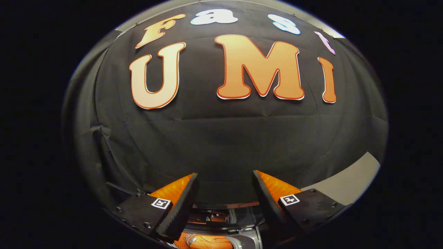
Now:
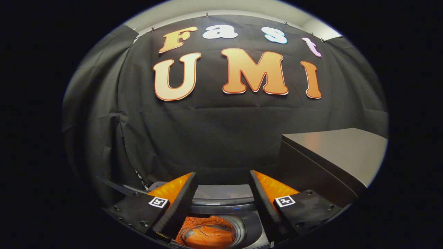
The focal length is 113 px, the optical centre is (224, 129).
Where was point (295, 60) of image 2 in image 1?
[311, 55]
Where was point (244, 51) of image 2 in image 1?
[248, 38]
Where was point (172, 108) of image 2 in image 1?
[154, 118]
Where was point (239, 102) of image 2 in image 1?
[239, 111]
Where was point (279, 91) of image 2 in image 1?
[294, 95]
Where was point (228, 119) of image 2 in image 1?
[225, 133]
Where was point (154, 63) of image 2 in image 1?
[130, 61]
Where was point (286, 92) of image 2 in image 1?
[302, 96]
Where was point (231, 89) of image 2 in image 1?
[228, 92]
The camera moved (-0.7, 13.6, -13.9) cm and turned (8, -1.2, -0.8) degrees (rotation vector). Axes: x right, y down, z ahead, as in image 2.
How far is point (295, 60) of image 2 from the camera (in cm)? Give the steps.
Match in image 1: (311, 55)
Lens distortion: too large to triangulate
Estimated depth ≈ 48.6 cm
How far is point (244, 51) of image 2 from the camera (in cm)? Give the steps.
Match in image 1: (248, 38)
Lens distortion: too large to triangulate
Estimated depth ≈ 48.7 cm
